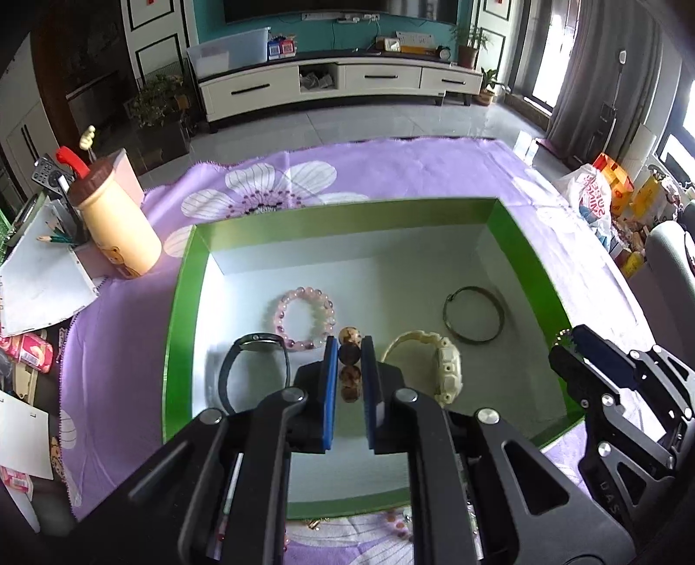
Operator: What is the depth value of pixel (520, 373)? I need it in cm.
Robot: 19.2
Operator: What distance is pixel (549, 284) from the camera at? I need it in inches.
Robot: 6.5
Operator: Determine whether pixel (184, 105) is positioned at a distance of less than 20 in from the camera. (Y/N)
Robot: N.
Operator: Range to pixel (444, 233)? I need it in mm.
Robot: 247
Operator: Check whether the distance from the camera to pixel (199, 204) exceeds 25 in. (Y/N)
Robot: N.
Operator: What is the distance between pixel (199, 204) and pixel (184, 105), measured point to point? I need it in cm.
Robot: 155.8
